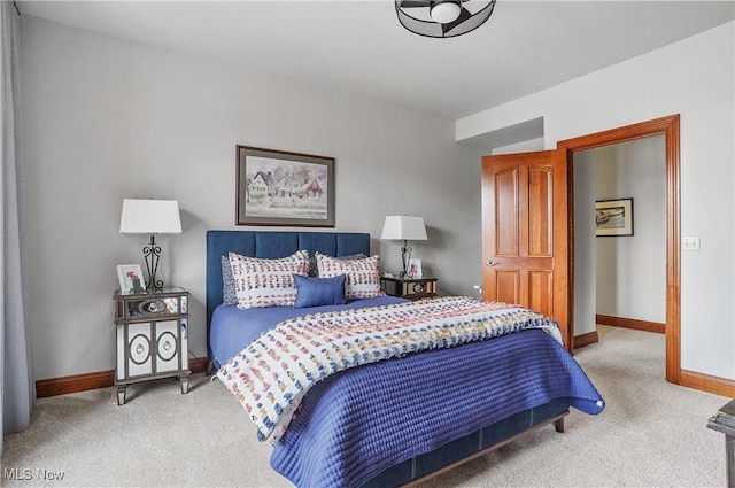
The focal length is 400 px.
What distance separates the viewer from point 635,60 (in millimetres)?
3451

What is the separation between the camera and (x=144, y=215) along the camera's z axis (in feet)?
9.32

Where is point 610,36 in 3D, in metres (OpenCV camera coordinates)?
(1.86, -1.59, 3.09)

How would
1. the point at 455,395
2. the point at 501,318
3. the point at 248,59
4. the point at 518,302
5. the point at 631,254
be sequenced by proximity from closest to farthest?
1. the point at 455,395
2. the point at 501,318
3. the point at 248,59
4. the point at 518,302
5. the point at 631,254

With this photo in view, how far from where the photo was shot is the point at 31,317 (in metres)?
2.75

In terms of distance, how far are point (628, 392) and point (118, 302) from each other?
3745 mm

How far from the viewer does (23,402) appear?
91.0 inches

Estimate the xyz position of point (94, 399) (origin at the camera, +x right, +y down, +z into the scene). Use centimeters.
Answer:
(-190, 108, 281)

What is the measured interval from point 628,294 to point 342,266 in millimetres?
4187

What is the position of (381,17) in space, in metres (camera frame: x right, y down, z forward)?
(0.10, -1.57, 2.80)

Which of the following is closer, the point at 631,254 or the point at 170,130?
the point at 170,130

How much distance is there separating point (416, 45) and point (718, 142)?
2373 mm

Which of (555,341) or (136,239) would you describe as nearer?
(555,341)

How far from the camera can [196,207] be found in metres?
3.40

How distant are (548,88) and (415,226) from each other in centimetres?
195

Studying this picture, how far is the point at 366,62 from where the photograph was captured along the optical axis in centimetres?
351

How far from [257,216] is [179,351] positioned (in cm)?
133

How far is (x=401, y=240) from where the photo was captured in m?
4.64

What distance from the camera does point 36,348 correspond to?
2.81 metres

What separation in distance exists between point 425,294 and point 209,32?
3.02 m

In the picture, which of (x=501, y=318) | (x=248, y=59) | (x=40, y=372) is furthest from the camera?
(x=248, y=59)

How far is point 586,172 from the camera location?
14.6 feet

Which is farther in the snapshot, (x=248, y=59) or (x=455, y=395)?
(x=248, y=59)
